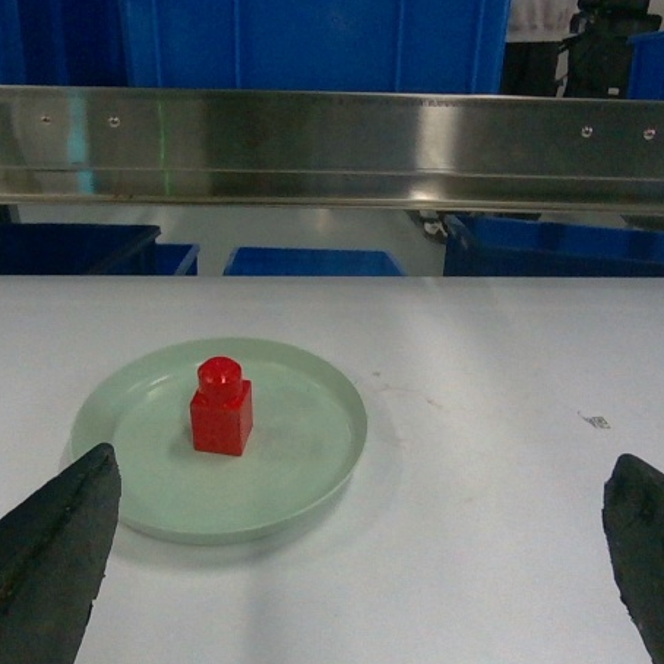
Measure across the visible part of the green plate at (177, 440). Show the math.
True size ~ 17.7 cm
Endpoints: (70, 440), (364, 440)
Size in pixels = 364 - 70 = 294 px
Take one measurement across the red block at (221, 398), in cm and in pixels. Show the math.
True size ~ 5.9 cm
Endpoints: (221, 357), (221, 452)
Size in pixels = 452 - 357 = 95 px
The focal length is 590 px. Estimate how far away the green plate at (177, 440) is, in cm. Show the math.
Distance = focal length * true size / size in pixels = 590 * 17.7 / 294 = 35.5 cm
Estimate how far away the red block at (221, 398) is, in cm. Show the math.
Distance = focal length * true size / size in pixels = 590 * 5.9 / 95 = 36.6 cm
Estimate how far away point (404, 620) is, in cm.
27.6
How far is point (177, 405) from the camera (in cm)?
40.0
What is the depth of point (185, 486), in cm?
33.9
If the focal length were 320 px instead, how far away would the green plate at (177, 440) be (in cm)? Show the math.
Distance = focal length * true size / size in pixels = 320 * 17.7 / 294 = 19.3 cm
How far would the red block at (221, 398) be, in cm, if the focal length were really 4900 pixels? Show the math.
Distance = focal length * true size / size in pixels = 4900 * 5.9 / 95 = 304.3 cm
